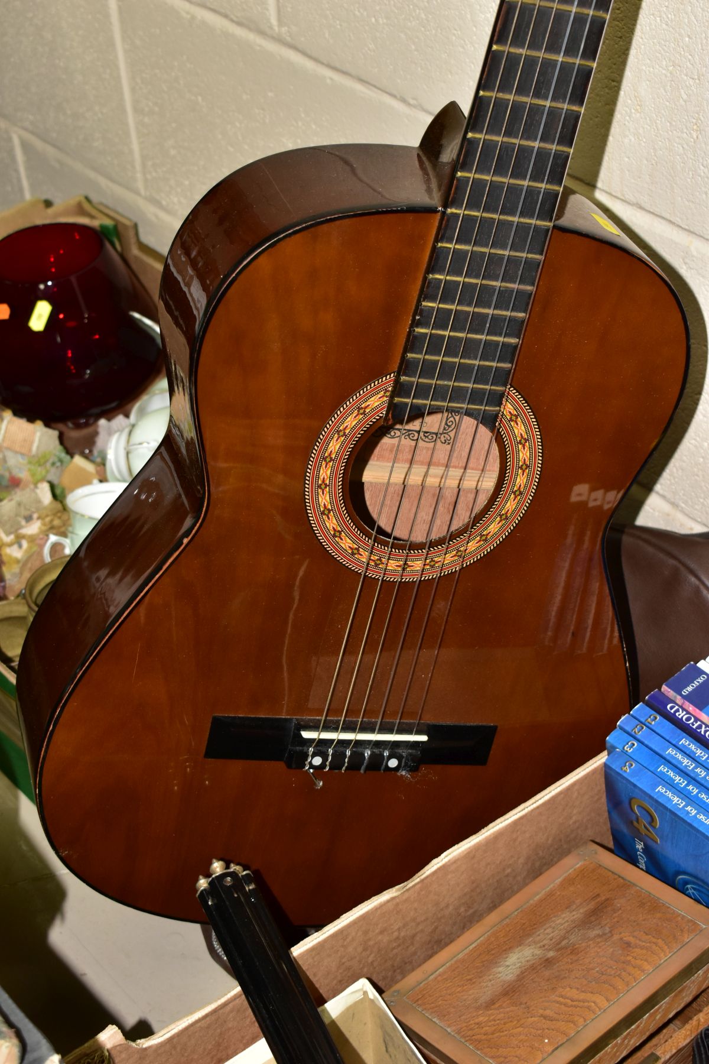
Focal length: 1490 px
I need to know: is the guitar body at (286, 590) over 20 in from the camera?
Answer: Yep
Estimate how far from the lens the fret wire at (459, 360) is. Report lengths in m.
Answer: 0.832 m
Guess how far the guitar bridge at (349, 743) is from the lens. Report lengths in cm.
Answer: 92.6 cm
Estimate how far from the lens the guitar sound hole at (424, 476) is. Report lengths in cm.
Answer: 87.7 cm
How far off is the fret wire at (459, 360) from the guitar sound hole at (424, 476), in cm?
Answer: 7.9 cm
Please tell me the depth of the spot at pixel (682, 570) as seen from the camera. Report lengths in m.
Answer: 0.975 m
